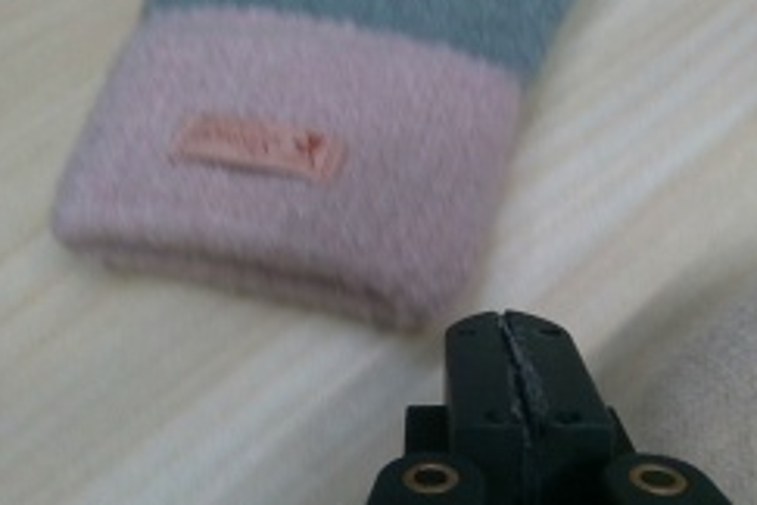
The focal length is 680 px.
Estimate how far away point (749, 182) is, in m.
0.135
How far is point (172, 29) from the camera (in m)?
0.137
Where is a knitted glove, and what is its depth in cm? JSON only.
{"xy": [288, 166], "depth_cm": 12.1}
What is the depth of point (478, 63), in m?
0.132
